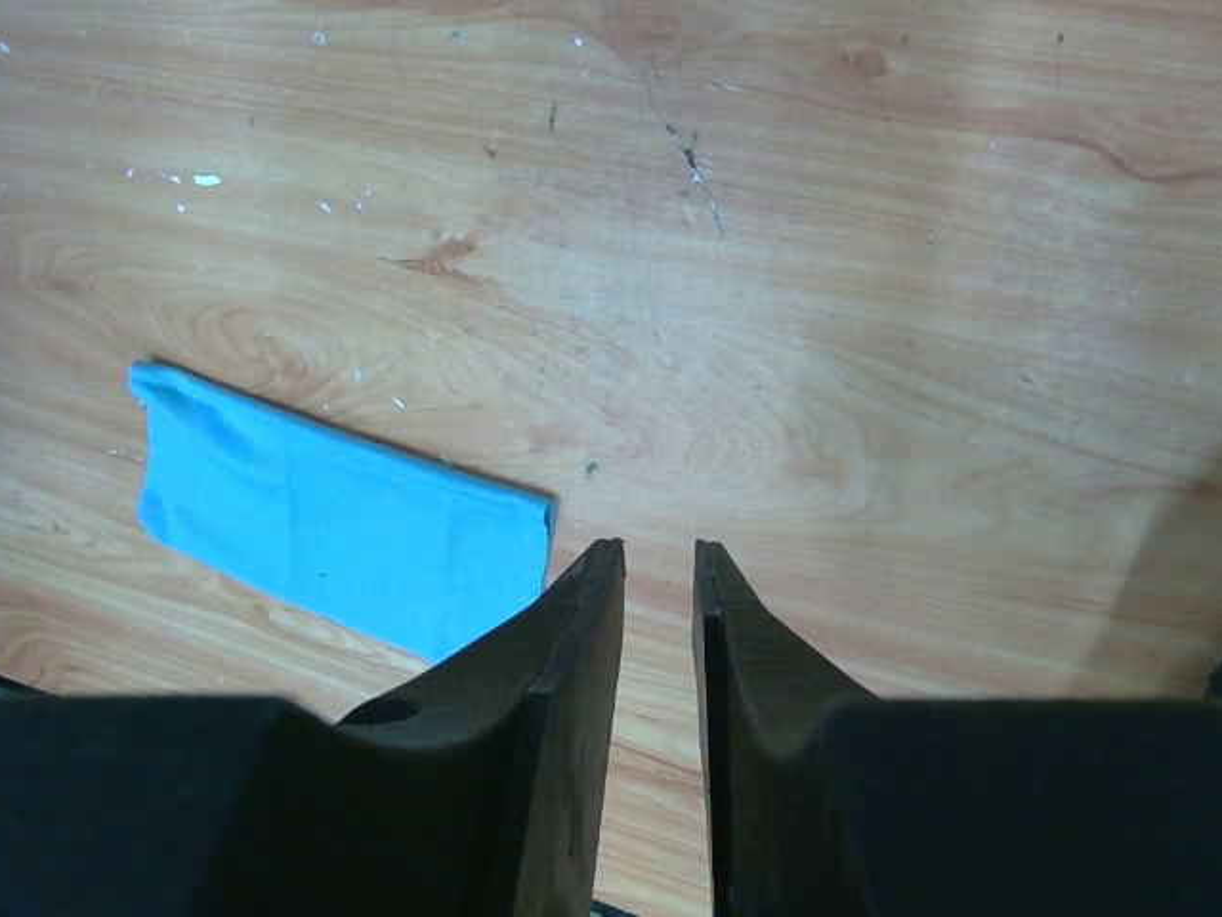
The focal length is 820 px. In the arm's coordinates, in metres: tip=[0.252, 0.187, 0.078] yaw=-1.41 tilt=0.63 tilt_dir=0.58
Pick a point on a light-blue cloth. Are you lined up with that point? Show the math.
Light-blue cloth: pixel (373, 535)
Going straight down, the gripper lands at: (736, 460)
Error right in the picture ≈ -0.111 m
Error up in the picture ≈ -0.034 m
Picture right, in the arm's axes = (cos(yaw), sin(yaw)) = (cos(-1.41), sin(-1.41)) = (0.160, -0.987)
Picture up, in the arm's axes = (-sin(yaw), cos(yaw)) = (0.987, 0.160)
Move = error right × picture right + error up × picture up = -0.111 × (0.160, -0.987) + (-0.034) × (0.987, 0.160) = (-0.051, 0.104) m
Target = tip + move = (0.252, 0.187) + (-0.051, 0.104) = (0.201, 0.291) m
Length of the move = √((-0.051)² + 0.104²) = 0.116 m
Lined up (within 0.02 m)? 0.116 ≥ 0.02, so no
